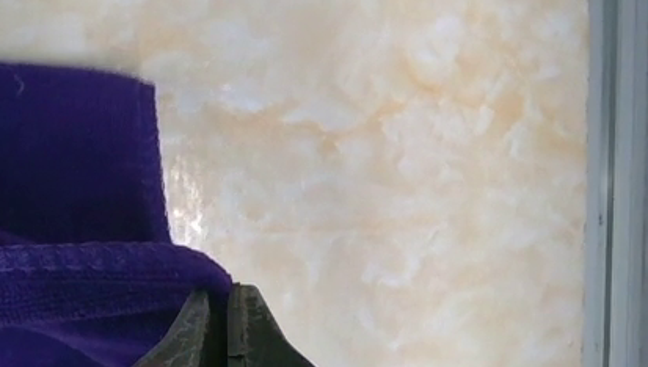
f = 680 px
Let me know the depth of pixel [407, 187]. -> 276 mm
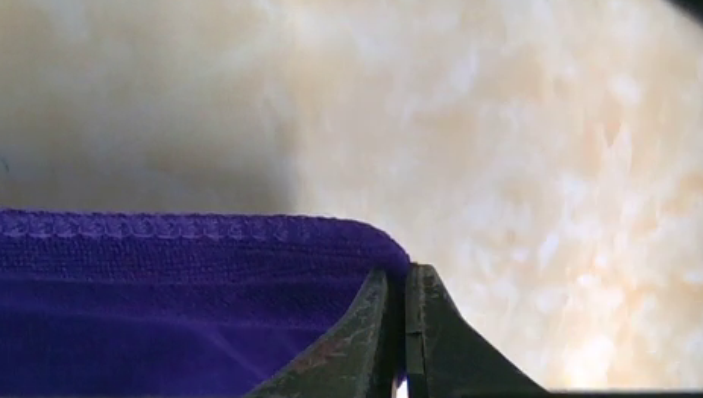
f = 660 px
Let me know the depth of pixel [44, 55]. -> 241 mm
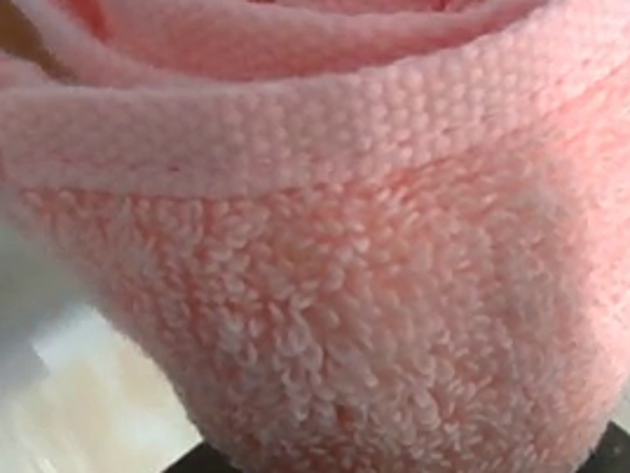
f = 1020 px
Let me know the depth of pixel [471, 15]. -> 72 mm
